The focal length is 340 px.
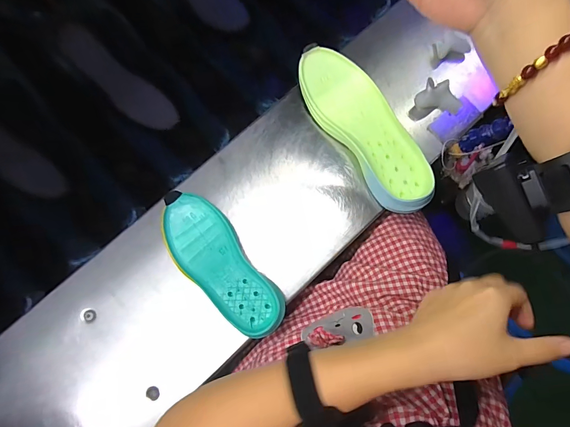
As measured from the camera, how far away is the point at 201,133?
1.981ft

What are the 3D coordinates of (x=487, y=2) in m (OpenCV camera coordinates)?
(0.124, -0.129, 0.200)

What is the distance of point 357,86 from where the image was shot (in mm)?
509

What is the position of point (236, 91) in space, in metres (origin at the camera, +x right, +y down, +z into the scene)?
(-0.077, -0.204, 0.602)

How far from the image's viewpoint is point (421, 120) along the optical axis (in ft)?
1.730

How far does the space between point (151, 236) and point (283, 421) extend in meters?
0.358

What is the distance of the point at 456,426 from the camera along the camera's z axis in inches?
11.74

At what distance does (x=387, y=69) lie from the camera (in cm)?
55.0

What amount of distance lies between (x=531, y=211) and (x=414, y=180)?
24.9 cm

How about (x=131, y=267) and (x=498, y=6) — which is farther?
(x=131, y=267)

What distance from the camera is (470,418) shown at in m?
0.303

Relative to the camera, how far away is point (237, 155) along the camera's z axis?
0.529 metres

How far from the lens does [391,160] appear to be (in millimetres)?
486

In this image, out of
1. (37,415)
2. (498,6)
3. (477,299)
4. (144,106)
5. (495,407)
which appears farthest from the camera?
(144,106)

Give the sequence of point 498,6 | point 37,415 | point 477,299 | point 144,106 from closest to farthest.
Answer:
point 498,6, point 477,299, point 37,415, point 144,106

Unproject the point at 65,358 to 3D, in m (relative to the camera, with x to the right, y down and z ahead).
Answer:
(-0.283, 0.192, 0.474)

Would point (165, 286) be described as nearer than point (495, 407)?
No

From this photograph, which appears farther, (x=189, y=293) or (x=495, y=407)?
(x=189, y=293)

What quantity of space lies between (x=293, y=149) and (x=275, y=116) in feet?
0.200

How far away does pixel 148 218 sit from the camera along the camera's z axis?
52.2 centimetres

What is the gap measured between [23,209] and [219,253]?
33.5 centimetres

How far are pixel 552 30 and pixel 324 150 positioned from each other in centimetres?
35.6

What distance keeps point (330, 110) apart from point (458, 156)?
0.699 feet
